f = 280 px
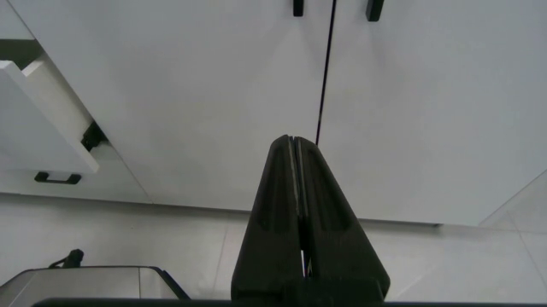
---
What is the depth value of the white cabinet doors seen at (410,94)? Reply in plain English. The camera is 423 mm from the white cabinet doors seen at (410,94).
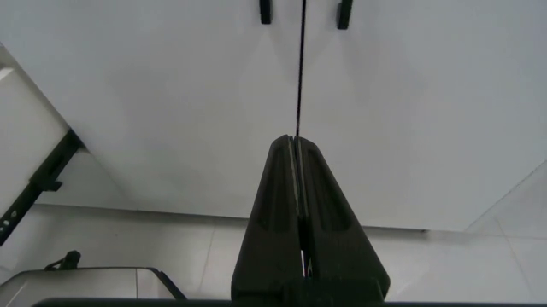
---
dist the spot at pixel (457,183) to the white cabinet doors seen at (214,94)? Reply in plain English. Roughly 516 mm in a straight line.
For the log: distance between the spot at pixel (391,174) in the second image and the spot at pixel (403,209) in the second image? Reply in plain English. Somewhere around 164 mm.
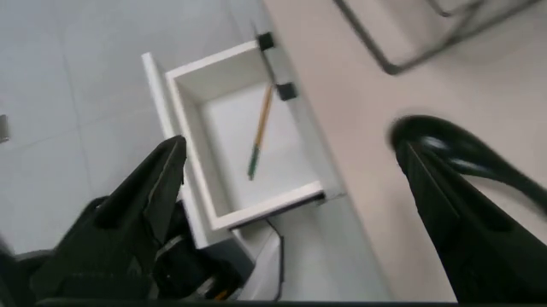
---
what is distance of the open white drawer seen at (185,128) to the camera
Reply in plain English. Somewhere near 543 mm.
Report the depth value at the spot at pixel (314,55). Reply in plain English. Looks like 241 mm.
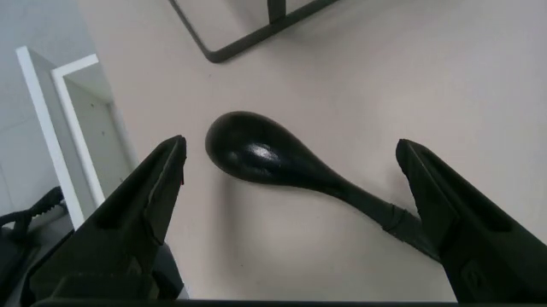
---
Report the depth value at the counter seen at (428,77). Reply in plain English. Roughly 216 mm.
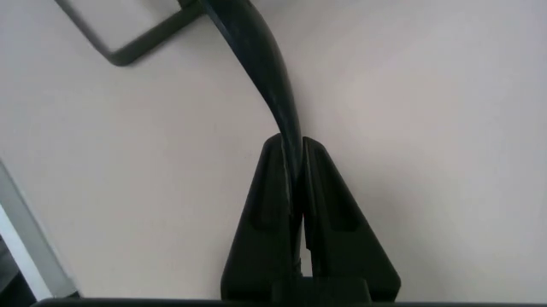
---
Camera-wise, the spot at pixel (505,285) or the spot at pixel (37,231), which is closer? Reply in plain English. The spot at pixel (37,231) is the nearer one.
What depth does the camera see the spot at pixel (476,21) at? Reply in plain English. It's roughly 203 mm from the lens.
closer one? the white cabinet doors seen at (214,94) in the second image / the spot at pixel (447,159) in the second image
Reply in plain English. The white cabinet doors seen at (214,94) in the second image, by the look of it.
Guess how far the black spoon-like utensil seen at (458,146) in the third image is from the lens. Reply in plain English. I'd say 198 mm.
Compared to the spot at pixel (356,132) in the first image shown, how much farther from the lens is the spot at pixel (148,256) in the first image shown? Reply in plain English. The spot at pixel (148,256) in the first image shown is farther by 254 mm.
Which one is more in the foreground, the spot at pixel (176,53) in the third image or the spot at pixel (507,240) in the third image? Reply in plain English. The spot at pixel (507,240) in the third image is the nearer one.
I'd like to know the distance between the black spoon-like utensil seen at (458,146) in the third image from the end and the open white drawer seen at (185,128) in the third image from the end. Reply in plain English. 461 mm
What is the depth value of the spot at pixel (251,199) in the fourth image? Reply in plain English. About 179 mm from the camera.
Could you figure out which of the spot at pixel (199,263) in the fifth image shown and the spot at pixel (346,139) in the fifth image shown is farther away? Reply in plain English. I'd go with the spot at pixel (346,139) in the fifth image shown.
